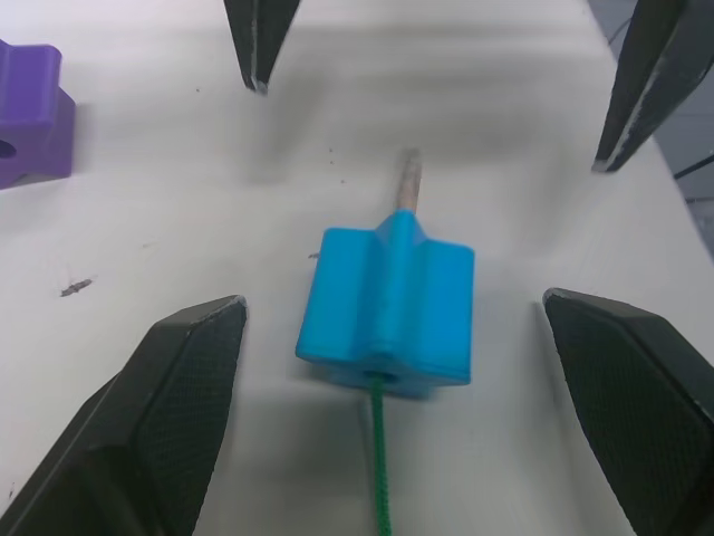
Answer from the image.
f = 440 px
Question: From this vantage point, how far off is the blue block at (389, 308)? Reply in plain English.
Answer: 79 mm or so.

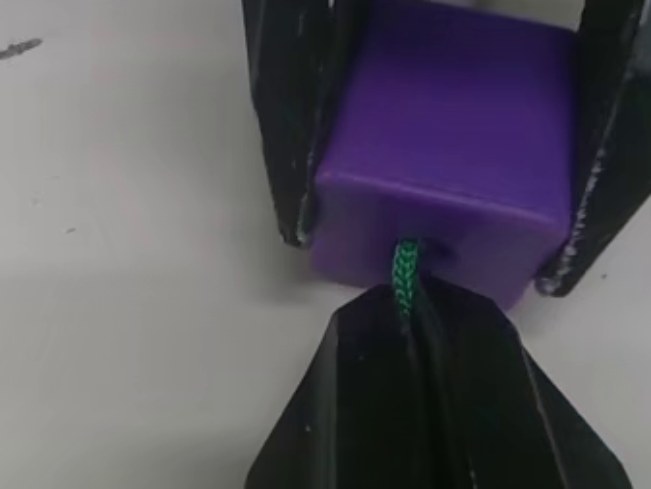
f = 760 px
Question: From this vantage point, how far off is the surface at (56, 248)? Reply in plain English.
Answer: 114 mm or so.

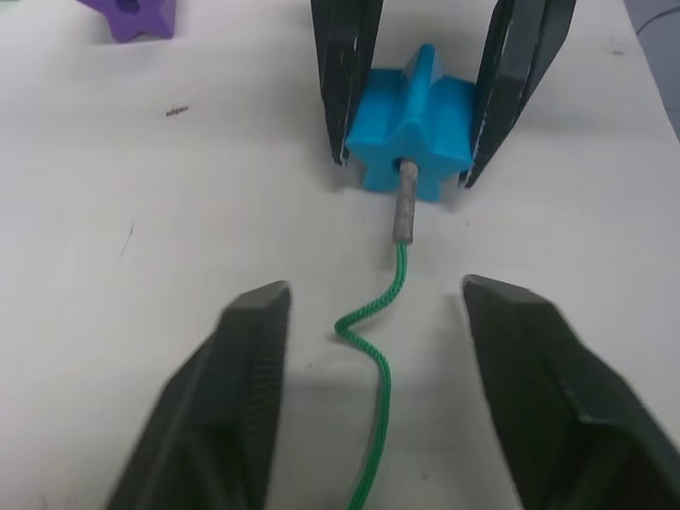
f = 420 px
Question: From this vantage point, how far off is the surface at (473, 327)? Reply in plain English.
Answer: 86 mm or so.

